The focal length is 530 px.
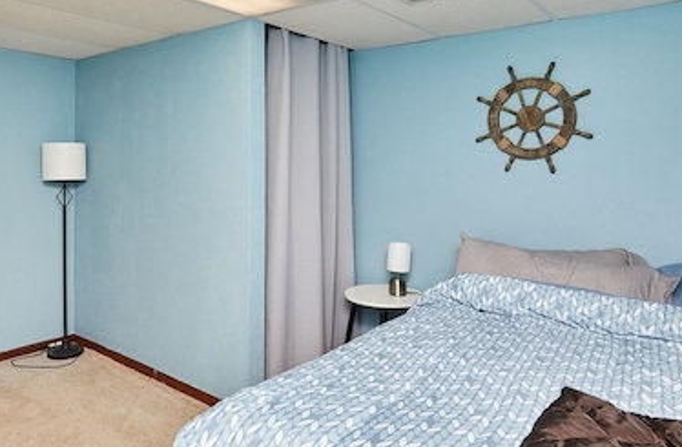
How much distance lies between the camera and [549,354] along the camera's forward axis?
216 cm

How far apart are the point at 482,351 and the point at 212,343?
166 cm

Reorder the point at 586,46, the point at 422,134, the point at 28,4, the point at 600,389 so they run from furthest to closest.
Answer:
the point at 422,134 → the point at 586,46 → the point at 28,4 → the point at 600,389

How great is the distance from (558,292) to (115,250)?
2827 millimetres

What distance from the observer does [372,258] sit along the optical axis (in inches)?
148

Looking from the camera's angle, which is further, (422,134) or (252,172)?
(422,134)

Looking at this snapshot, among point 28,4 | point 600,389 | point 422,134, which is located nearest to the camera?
point 600,389

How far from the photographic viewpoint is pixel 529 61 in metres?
3.09

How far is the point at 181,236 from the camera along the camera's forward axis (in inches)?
129

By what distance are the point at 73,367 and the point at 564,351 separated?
3.07m

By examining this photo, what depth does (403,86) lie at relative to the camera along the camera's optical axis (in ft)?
11.5

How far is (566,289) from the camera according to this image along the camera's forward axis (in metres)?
2.63

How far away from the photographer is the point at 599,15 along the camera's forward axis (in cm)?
289

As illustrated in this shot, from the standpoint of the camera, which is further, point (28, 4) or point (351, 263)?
point (351, 263)

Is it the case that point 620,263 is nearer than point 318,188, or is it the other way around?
point 620,263

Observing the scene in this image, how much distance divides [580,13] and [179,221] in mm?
2558

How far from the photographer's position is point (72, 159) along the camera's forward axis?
3.63m

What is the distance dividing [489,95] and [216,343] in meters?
2.18

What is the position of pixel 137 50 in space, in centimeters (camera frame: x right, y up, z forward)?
(-140, 119, 343)

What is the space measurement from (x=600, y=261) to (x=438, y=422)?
1.61 m

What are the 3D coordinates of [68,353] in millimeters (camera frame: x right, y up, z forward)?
(-1992, -933, 3792)

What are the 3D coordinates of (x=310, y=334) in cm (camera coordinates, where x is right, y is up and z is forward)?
(-20, -67, 339)

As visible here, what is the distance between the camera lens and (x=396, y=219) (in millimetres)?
3615
